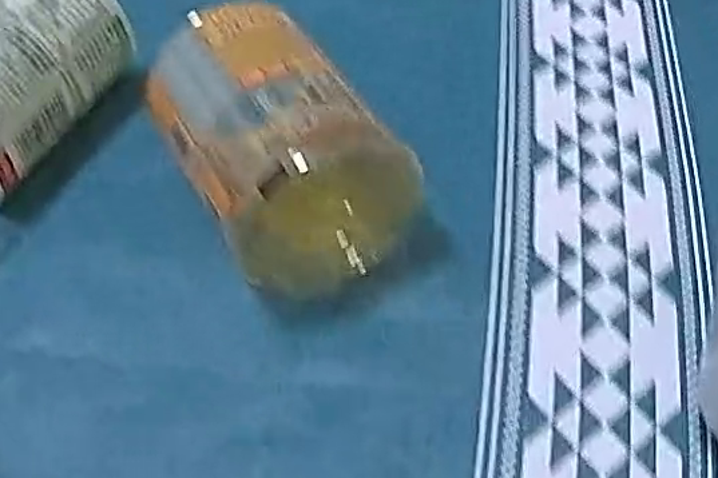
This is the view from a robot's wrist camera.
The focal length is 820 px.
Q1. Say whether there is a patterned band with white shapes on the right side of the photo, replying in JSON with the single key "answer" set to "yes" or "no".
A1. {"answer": "yes"}

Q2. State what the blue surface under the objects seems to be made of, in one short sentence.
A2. It seems to be made of fabric.

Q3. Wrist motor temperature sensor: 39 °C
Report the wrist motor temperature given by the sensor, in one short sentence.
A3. The wrist motor temperature is 39 °C.

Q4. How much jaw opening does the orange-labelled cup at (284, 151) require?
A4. The width of the orange-labelled cup at (284, 151) is 0.052m.

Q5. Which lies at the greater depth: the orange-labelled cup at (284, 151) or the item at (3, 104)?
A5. Comparing the orange-labelled cup at (284, 151) with the item at (3, 104), the object at greater depth is the item at (3, 104).

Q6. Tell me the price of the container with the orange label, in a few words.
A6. Can't tell from the photo.

